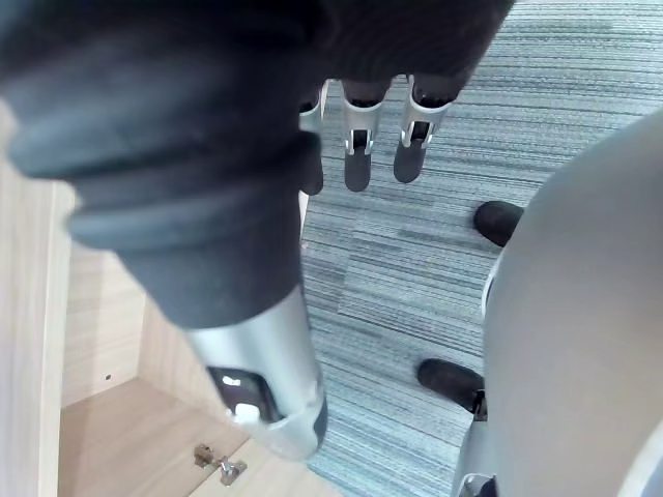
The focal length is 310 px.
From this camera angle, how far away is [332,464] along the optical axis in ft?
2.29

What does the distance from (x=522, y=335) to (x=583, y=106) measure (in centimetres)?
57.4

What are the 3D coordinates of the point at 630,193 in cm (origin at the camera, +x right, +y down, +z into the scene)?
(10.2, -2.2, 10.2)

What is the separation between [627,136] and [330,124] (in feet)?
1.95

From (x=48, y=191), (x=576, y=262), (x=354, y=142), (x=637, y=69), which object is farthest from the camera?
(x=637, y=69)

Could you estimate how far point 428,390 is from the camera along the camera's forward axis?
1.996ft

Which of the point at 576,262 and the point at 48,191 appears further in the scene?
the point at 48,191

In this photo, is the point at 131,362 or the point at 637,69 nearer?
the point at 637,69

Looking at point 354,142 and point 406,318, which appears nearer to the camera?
point 354,142

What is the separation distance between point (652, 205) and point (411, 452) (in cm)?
67.3

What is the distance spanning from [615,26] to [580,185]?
598mm

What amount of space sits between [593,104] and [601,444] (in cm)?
60.8

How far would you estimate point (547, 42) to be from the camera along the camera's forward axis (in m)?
0.50

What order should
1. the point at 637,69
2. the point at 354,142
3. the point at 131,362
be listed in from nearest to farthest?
the point at 354,142
the point at 637,69
the point at 131,362

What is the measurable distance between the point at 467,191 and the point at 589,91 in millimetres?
227

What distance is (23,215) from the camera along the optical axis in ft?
0.92

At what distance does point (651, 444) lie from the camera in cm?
7.6

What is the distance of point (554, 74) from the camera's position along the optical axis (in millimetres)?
501

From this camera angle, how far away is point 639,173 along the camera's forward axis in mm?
101

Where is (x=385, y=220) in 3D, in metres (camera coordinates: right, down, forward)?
(0.128, -0.080, 0.619)

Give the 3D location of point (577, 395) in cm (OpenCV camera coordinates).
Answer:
(7.8, 4.1, 9.5)

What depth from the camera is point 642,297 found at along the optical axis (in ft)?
0.29

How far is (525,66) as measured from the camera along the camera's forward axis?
0.52m
